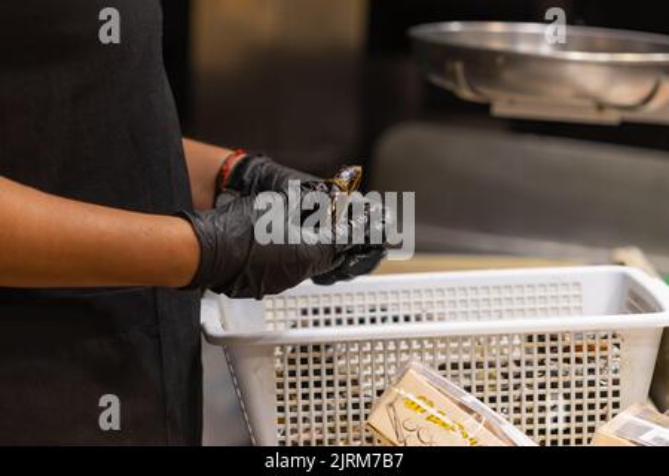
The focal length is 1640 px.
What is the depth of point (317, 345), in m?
1.60
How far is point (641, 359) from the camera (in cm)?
161.1
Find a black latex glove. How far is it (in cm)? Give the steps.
Location: (250, 256)
Endpoints: (180, 214), (338, 265)
Apparent size = sqrt((338 - 180)^2 + (265 - 214)^2) = 166 px
Actual size: about 15.0 cm
Depth = focal length * actual size / apparent size = 1640 * 15.0 / 166 = 148.2 cm
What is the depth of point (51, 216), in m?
1.44
